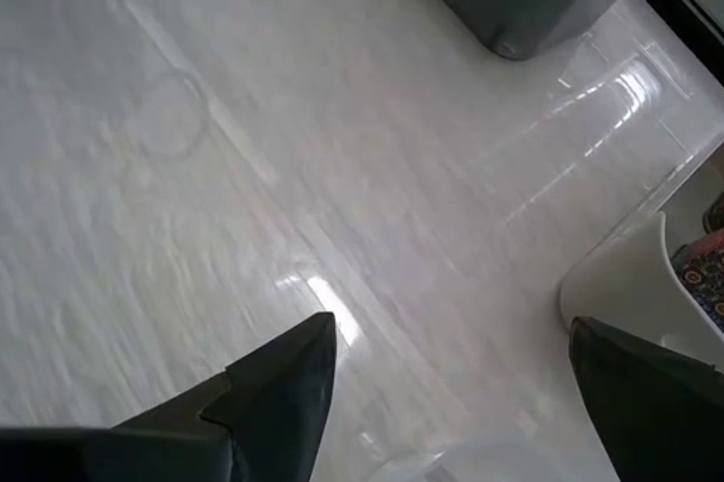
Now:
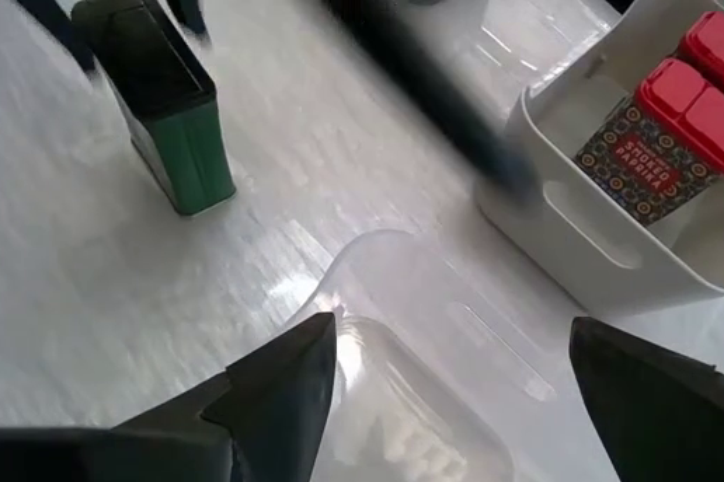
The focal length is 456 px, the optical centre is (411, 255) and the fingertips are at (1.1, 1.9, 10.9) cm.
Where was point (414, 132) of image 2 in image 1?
[494, 219]
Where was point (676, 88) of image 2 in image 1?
out of view
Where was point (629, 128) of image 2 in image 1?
out of view
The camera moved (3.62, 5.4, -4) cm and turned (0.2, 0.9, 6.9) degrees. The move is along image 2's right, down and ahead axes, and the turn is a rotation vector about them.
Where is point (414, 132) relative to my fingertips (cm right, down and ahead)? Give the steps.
In image 1: (494, 219)
Lens distortion: small
Without the rotation = (494, 219) rotated by (-0.2, -0.9, -6.9) degrees = (482, 211)
Disparity in y = 211 - 132 = 79 px
Pixels from centre = 211 - 255 = -44 px
Depth = (focal length * move down - pixels from centre * move ahead) / disparity = (456 * 5.4 - (-44) * (-4)) / 79 = (2462.4 - 176) / 79 = 2286.4 / 79 = 28.9 cm
Right of the camera = (x - centre x) * depth / focal length = (414 - 411) * 28.9 / 456 = 0.2 cm
Down from the camera = (y - centre y) * depth / focal length = (132 - 255) * 28.9 / 456 = -7.8 cm
From the fingertips = (right, down, depth) - fingertips = (0.2, -7.8, 28.9) - (1.1, 1.9, 10.9) = (-0.9, -9.7, 18.0) cm
Between the fingers? no
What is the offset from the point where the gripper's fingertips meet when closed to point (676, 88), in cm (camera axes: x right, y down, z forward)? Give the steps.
In image 1: out of view, so can't triangulate
Depth by eye: about 23.6 cm
Right of the camera: about 13.9 cm
Down from the camera: about -8.7 cm
From the fingertips = (right, down, depth) - fingertips = (13.9, -8.7, 23.6) - (1.1, 1.9, 10.9) = (12.8, -10.6, 12.7) cm
Between the fingers? no
